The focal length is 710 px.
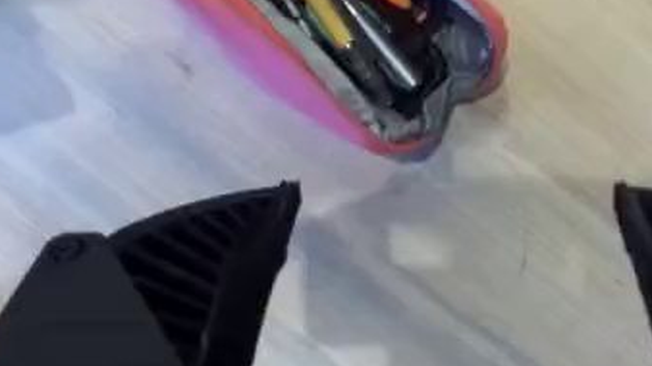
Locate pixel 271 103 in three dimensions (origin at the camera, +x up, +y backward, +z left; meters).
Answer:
(0.042, -0.376, 0.028)

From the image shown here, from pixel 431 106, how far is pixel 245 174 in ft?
0.350

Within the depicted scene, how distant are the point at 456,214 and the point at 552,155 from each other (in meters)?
0.061

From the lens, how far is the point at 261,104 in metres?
0.377

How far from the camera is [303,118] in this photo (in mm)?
375

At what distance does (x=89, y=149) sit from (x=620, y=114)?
0.277 m

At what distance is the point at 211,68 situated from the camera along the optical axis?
0.379m

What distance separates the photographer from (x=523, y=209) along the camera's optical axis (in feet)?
1.197

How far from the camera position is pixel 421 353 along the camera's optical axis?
0.375 metres

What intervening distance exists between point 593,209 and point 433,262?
90mm

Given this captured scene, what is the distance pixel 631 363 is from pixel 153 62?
0.298 m

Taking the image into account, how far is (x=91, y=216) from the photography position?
38.9cm

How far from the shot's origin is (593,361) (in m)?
0.365

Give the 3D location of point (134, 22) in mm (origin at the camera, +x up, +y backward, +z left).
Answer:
(84, -382, 97)

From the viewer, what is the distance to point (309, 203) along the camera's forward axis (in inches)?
14.83

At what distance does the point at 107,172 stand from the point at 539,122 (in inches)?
8.87

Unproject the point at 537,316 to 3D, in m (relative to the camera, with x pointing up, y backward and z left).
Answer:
(-0.072, -0.367, -0.112)

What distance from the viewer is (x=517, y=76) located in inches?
14.24
